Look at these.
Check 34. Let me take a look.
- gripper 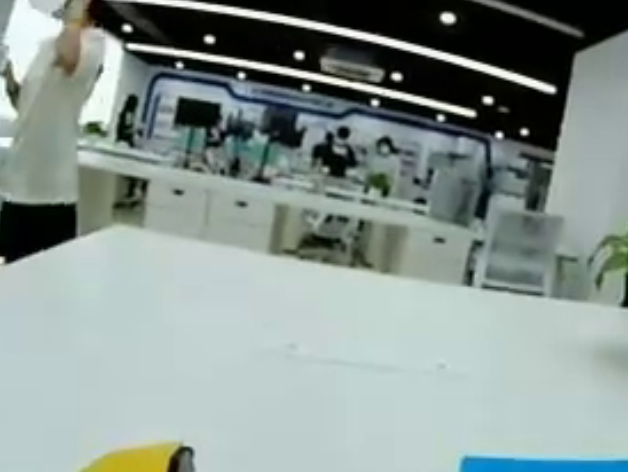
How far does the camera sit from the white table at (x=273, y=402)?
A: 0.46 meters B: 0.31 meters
A
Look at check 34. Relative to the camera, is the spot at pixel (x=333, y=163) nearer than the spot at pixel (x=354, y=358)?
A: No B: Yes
A
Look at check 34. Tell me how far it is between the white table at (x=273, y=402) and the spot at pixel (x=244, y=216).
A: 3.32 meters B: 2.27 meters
B
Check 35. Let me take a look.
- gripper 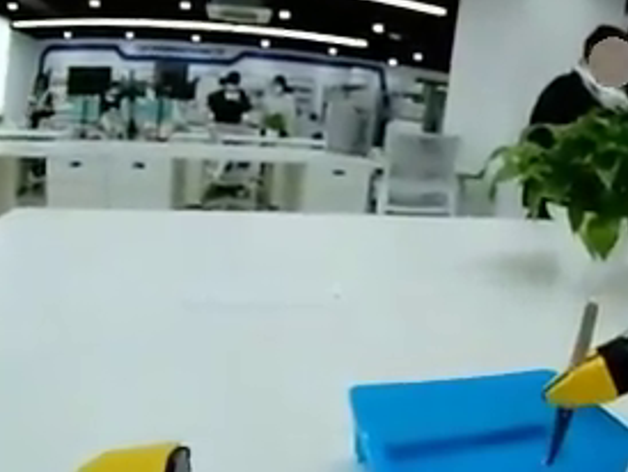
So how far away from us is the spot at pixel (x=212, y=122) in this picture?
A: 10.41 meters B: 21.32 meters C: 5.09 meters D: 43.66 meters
C
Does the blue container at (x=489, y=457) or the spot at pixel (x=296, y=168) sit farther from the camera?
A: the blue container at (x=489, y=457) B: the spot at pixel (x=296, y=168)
B
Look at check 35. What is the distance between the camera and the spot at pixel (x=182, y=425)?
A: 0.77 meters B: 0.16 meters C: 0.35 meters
C
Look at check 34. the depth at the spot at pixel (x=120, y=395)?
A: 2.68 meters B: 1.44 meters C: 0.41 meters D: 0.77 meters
C
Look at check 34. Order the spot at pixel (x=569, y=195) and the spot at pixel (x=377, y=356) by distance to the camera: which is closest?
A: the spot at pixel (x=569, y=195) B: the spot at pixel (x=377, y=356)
B
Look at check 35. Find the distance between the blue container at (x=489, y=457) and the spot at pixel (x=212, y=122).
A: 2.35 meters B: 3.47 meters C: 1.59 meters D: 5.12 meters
D
